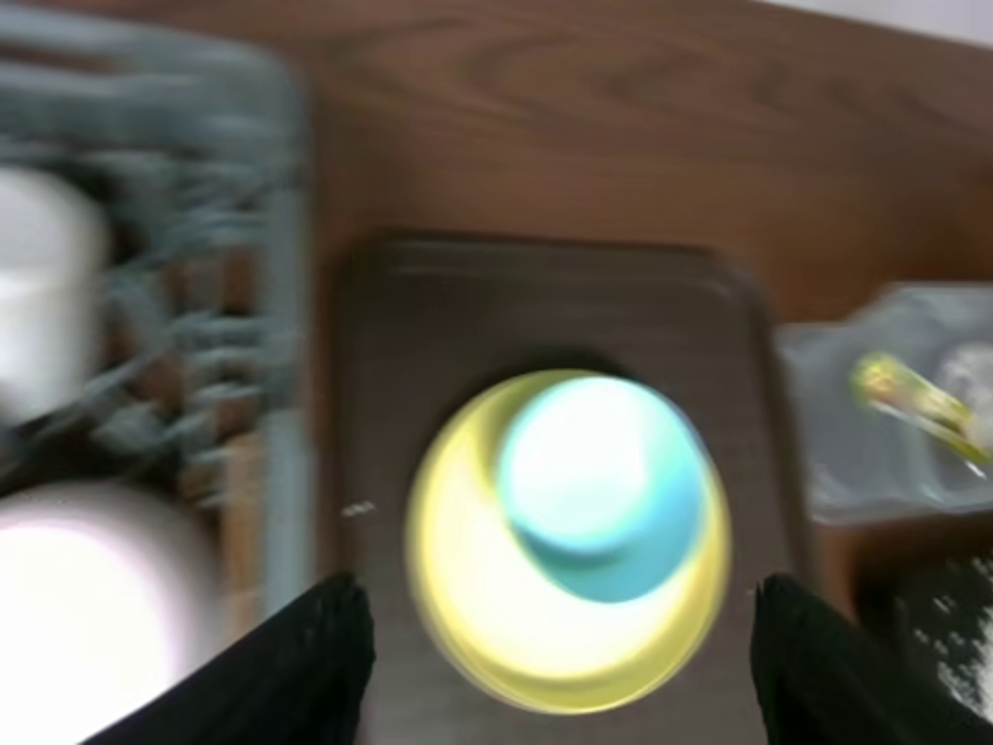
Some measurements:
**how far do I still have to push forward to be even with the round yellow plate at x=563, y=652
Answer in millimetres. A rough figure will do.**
195 mm

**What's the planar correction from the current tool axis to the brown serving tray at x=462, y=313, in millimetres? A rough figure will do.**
54 mm to the left / 73 mm down

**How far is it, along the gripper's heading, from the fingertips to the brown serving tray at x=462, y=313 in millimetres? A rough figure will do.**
306 mm

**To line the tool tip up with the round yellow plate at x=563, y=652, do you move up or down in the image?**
down

